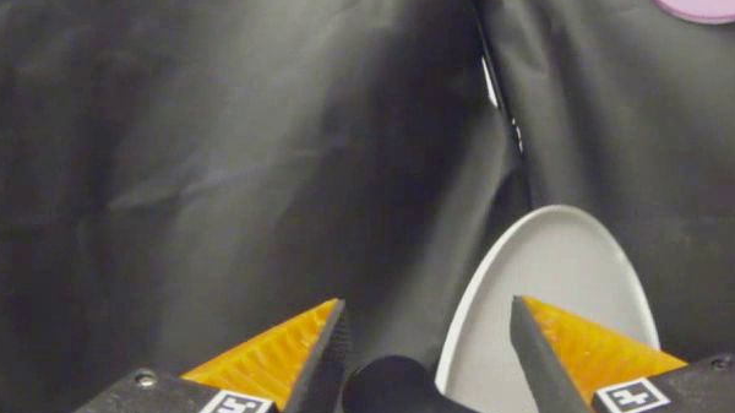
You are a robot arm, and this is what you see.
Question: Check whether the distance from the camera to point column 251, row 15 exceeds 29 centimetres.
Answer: yes

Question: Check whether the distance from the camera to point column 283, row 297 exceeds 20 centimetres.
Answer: yes

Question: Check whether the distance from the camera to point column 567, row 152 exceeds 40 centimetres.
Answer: yes

